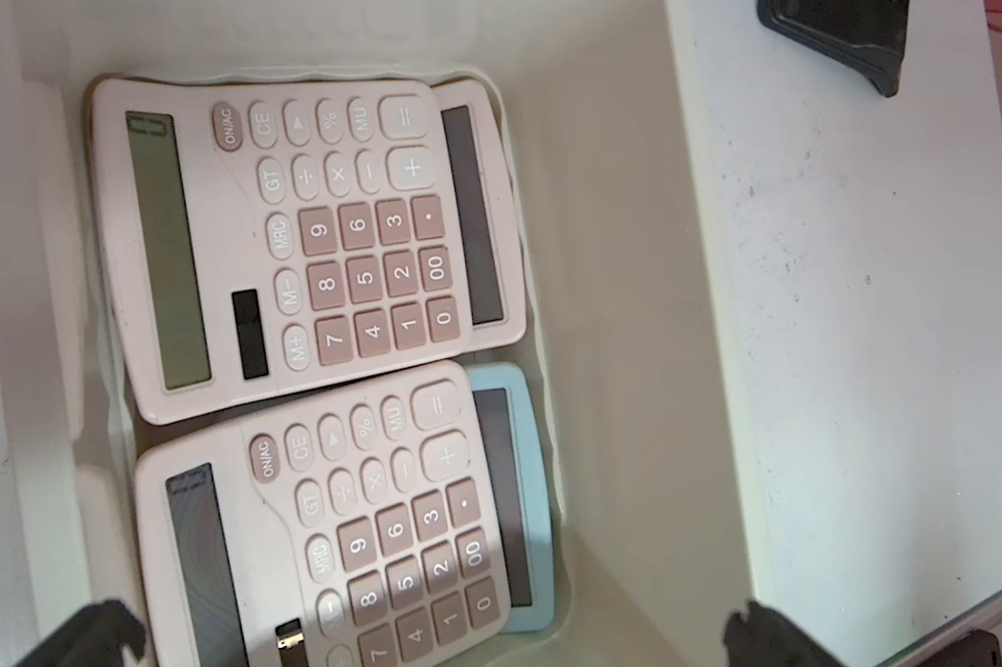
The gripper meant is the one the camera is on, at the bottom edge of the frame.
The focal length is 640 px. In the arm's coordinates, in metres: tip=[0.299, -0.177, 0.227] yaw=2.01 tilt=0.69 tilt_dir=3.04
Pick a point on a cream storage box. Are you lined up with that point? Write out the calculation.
Cream storage box: pixel (623, 135)
Going straight down, the gripper lands at: (253, 468)
Gap right in the picture: about 0.120 m
Gap up in the picture: about 0.117 m
Picture right, in the arm's axes = (cos(yaw), sin(yaw)) = (cos(2.01), sin(2.01)) = (-0.425, 0.905)
Picture up, in the arm's axes = (-sin(yaw), cos(yaw)) = (-0.905, -0.425)
Move = gap right * picture right + gap up * picture up = 0.120 * (-0.425, 0.905) + 0.117 * (-0.905, -0.425) = (-0.157, 0.059) m
Goal = tip + move = (0.299, -0.177) + (-0.157, 0.059) = (0.142, -0.118) m
Length of the move = sqrt((-0.157)^2 + 0.059^2) = 0.168 m
Lined up (within 0.02 m)? 0.168 >= 0.02, so no
